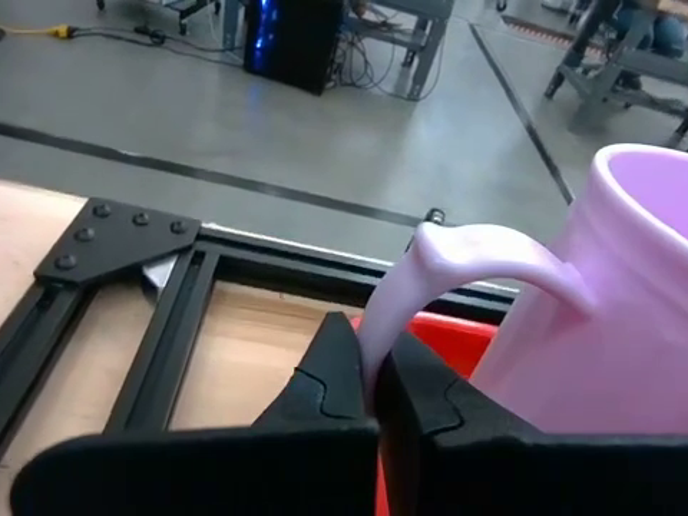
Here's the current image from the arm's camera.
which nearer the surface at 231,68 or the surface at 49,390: The surface at 49,390.
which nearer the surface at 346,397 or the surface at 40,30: The surface at 346,397.
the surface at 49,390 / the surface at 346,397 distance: 0.181 m.
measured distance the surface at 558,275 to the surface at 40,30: 3.053 m.
